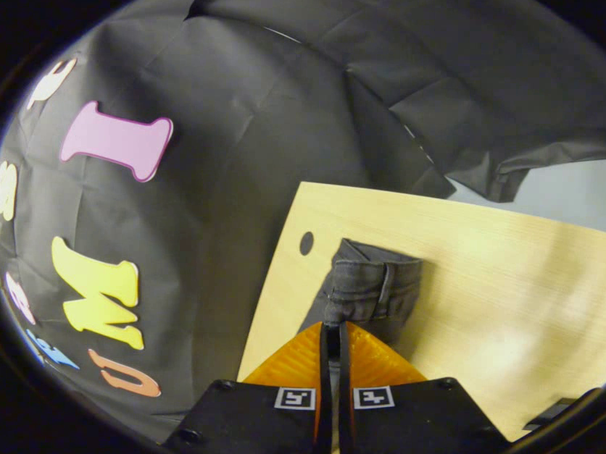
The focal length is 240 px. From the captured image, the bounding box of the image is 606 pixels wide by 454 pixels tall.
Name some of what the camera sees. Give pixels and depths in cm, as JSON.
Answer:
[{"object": "bench", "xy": [519, 287], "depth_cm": 14.4}]

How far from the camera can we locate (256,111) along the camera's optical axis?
20.86 inches

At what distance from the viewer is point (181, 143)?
1.547ft

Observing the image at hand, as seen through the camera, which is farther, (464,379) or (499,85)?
(499,85)

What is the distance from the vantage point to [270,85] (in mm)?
506

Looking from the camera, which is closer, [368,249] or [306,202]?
[368,249]

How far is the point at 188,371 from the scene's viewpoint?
0.615 m

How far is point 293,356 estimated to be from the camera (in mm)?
98

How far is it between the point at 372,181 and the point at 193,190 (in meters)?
0.537

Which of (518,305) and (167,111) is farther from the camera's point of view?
(167,111)

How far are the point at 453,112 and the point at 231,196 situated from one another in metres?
0.762

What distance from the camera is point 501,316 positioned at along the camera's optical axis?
150mm

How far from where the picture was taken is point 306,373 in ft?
0.268

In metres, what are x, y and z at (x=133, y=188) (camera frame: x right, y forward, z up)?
(-0.403, 0.442, 0.100)

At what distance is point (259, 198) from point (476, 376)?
60.8cm

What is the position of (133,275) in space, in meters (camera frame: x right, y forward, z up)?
(-0.453, 0.491, -0.141)

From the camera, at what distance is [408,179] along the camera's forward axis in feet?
2.785

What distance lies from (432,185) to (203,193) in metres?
0.893
